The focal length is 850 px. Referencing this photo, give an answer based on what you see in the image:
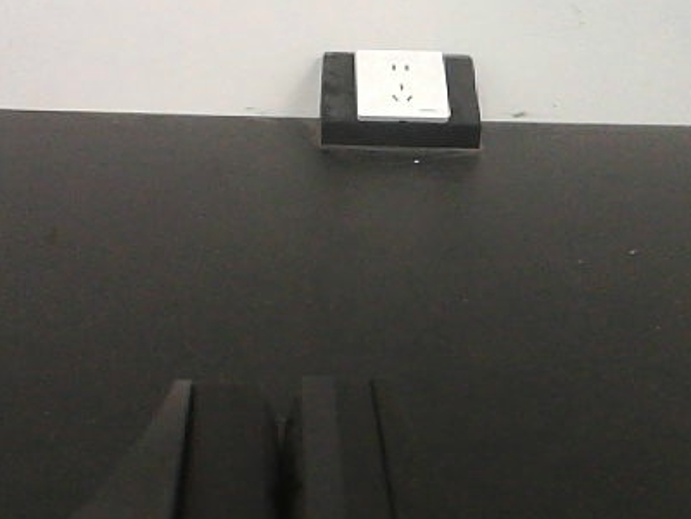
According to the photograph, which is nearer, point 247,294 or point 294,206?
point 247,294

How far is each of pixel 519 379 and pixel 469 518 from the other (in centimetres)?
11.0

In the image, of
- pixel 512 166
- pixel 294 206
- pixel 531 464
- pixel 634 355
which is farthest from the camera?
pixel 512 166

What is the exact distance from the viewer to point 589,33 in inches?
32.44

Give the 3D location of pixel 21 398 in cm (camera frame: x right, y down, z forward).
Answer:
(-15.7, 6.8, 40.8)

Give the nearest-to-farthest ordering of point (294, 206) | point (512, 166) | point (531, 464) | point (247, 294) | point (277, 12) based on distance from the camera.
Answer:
1. point (531, 464)
2. point (247, 294)
3. point (294, 206)
4. point (512, 166)
5. point (277, 12)

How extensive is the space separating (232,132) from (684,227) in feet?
1.306

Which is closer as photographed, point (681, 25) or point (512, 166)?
point (512, 166)

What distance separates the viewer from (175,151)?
2.423ft

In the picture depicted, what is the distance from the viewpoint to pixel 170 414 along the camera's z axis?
109 millimetres

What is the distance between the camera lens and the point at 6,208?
0.611 metres

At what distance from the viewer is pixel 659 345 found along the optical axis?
0.493 m

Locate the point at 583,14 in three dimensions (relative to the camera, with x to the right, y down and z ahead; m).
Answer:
(0.224, -0.232, 0.815)

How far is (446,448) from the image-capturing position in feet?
1.302

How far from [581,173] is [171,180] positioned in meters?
0.345

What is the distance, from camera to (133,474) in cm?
9.5

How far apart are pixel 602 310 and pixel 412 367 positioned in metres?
0.140

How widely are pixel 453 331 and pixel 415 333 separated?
0.022m

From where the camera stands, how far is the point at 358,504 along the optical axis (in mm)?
91

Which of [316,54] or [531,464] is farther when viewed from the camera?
[316,54]

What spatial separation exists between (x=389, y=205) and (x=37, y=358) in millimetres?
307

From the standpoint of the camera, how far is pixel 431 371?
452 millimetres

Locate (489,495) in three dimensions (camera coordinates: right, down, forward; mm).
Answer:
(60, 99, 371)
